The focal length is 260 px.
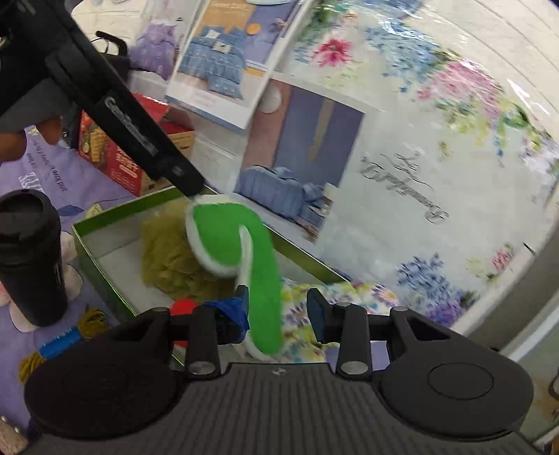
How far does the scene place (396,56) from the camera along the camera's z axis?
0.902 ft

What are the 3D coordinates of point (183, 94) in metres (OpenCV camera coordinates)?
(-0.176, -0.245, 0.409)

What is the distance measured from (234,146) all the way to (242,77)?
122 millimetres

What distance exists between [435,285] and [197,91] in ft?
1.69

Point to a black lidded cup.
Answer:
(27, 255)

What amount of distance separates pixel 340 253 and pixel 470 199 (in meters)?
0.22

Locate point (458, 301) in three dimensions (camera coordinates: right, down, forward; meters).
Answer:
(0.298, 0.122, 0.349)

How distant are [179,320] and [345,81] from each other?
35.6 cm

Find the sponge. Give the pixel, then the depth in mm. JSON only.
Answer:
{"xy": [167, 258], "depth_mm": 233}

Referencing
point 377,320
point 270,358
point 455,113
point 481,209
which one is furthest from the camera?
point 481,209

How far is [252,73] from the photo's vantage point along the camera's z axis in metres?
0.35

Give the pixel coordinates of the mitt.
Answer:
(263, 280)

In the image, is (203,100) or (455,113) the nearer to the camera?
(455,113)

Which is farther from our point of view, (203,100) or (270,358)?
(203,100)

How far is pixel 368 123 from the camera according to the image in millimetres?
291

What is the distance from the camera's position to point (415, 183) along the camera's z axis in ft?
1.06

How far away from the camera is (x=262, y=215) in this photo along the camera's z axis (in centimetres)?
45.3

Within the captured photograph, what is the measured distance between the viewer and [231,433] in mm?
36

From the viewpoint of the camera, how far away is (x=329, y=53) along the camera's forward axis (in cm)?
31.2

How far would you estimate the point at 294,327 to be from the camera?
23.3 cm
